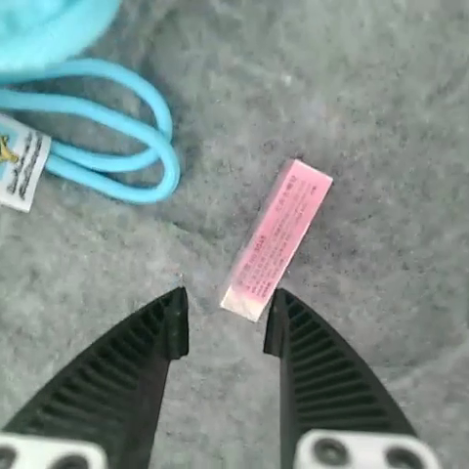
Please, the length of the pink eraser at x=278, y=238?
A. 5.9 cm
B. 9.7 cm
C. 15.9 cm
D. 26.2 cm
A
